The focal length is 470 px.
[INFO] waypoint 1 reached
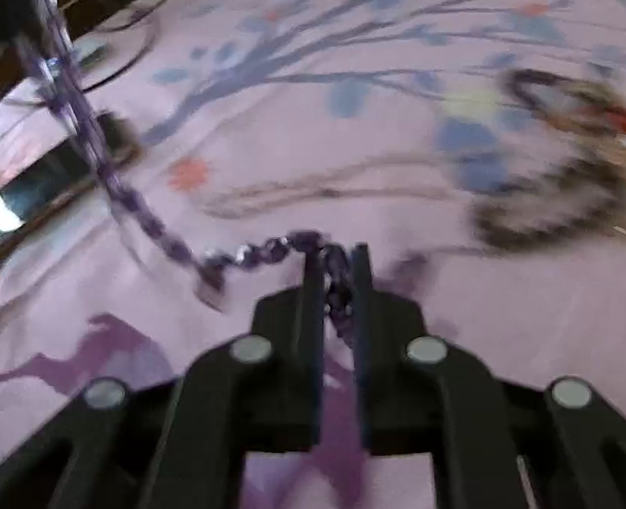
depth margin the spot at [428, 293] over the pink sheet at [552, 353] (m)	0.032
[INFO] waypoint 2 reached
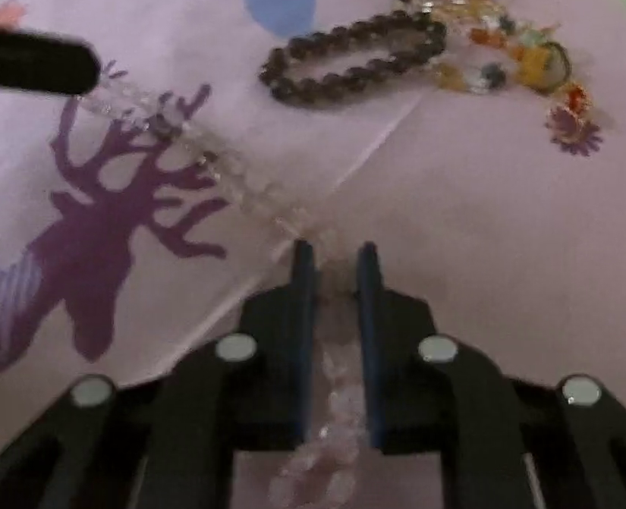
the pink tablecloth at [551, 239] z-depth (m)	0.137
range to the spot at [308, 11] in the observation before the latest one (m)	0.383
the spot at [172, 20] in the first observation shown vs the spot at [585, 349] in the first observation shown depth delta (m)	0.299
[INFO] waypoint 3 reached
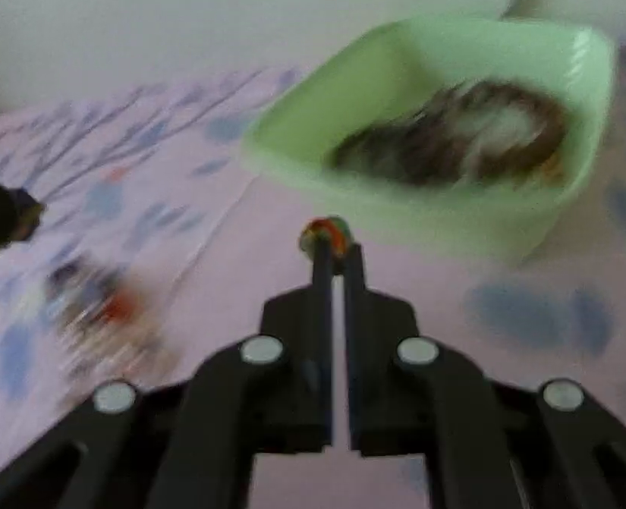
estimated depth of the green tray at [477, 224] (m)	0.173
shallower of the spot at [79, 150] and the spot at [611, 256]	spot at [611, 256]
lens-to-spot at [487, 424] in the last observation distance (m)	0.068
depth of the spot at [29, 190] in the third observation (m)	0.406
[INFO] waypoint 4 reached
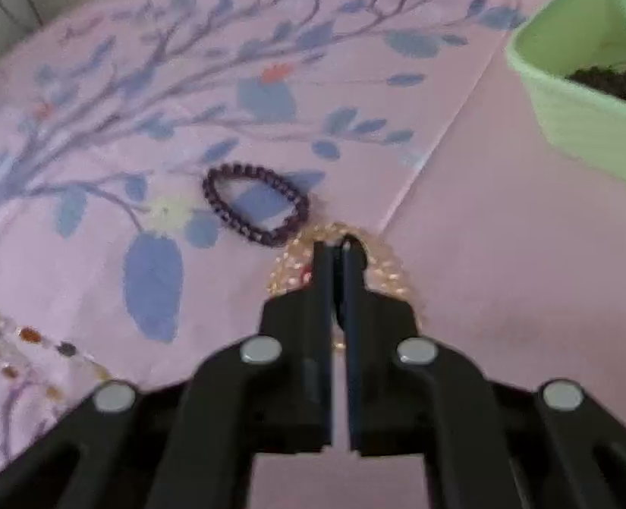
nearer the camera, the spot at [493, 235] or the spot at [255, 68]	spot at [493, 235]
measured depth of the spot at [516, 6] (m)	0.299
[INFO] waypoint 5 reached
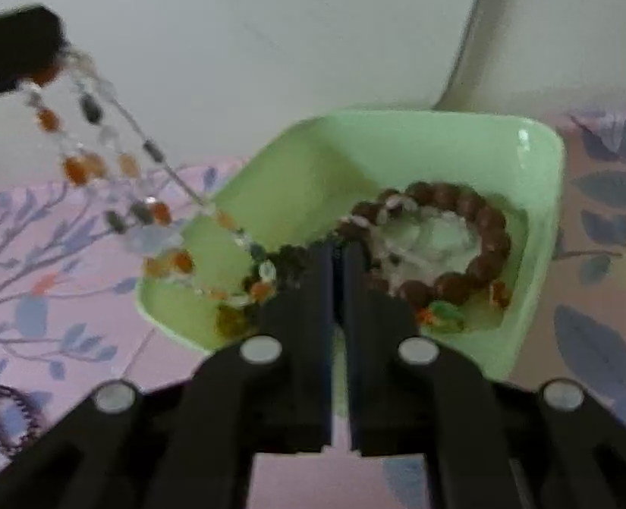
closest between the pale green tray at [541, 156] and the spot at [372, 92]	pale green tray at [541, 156]
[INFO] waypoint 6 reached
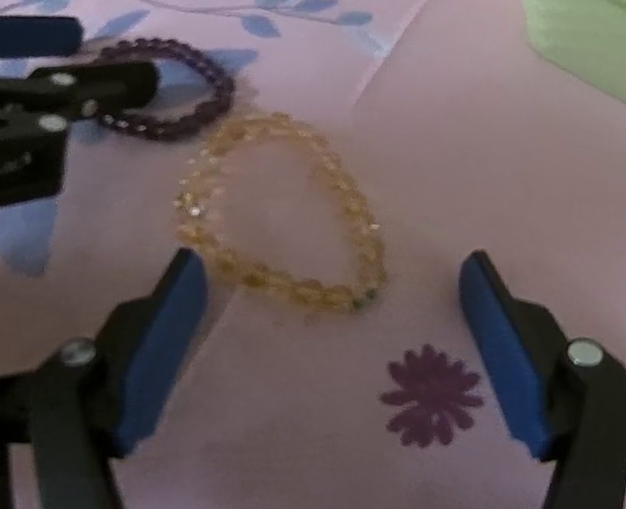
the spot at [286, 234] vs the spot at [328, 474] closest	spot at [328, 474]
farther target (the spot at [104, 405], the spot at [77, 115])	spot at [77, 115]
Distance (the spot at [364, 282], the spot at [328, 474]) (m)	0.053
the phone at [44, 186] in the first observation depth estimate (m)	0.308
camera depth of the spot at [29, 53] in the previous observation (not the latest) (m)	0.101
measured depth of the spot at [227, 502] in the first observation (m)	0.062
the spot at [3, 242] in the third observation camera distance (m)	0.122
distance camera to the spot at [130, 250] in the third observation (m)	0.295
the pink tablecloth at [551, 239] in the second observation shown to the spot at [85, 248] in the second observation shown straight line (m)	0.150
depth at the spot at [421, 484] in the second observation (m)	0.107
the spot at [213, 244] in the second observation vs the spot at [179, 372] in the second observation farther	spot at [213, 244] in the second observation
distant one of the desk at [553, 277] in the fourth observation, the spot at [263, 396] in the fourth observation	desk at [553, 277] in the fourth observation
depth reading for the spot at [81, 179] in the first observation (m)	0.300
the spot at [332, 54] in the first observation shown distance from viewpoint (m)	0.325
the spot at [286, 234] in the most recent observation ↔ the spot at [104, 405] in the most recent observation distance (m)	0.076
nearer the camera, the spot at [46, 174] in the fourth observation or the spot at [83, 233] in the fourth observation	spot at [83, 233] in the fourth observation
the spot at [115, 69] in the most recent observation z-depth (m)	0.138
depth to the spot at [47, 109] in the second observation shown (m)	0.167
